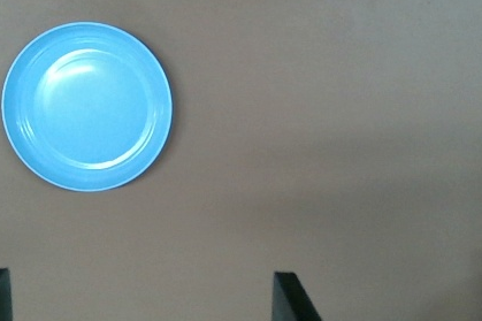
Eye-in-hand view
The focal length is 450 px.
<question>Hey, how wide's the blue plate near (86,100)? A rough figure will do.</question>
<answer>approx. 8 inches</answer>
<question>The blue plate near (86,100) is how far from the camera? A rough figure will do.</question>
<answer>approx. 21 inches</answer>
